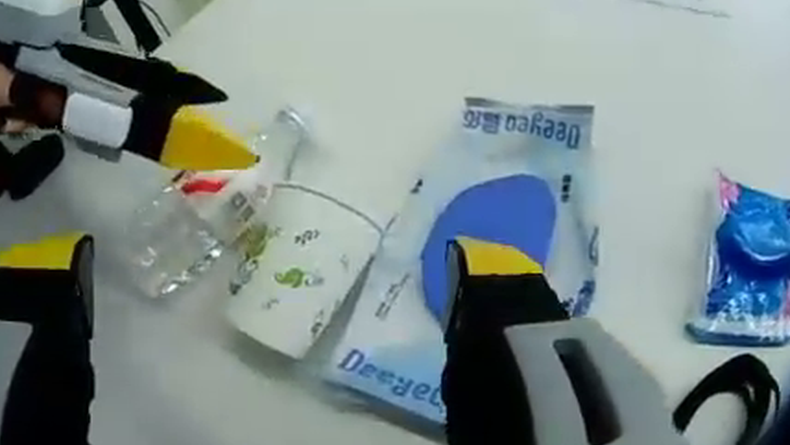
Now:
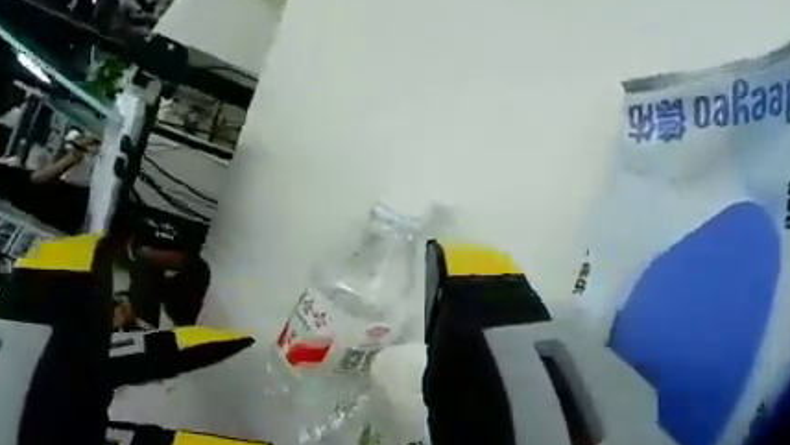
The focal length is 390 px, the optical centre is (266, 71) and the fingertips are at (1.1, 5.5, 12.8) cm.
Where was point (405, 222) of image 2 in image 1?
[303, 125]
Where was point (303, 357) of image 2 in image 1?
[200, 188]
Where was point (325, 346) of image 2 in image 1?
[224, 181]
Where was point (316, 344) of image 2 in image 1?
[216, 180]
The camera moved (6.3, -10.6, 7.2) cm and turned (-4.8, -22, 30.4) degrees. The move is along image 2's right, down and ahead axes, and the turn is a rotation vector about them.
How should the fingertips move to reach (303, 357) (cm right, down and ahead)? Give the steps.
In image 1: (200, 188)
Lens distortion: too large to triangulate
Depth by eye ~ 15.7 cm
Right of the camera ~ 1.9 cm
Down from the camera ~ 14.4 cm
From the fingertips = (right, down, depth) - fingertips = (1.9, 14.4, 15.7) - (1.1, 5.5, 12.8) = (0.8, 8.9, 2.9) cm
Is that point where the fingertips would close? no
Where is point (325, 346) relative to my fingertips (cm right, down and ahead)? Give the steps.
In image 1: (224, 181)
Lens distortion: too large to triangulate
Depth by eye ~ 15.3 cm
Right of the camera ~ 2.9 cm
Down from the camera ~ 13.3 cm
From the fingertips = (right, down, depth) - fingertips = (2.9, 13.3, 15.3) - (1.1, 5.5, 12.8) = (1.8, 7.8, 2.5) cm
Is that point where the fingertips would close? no
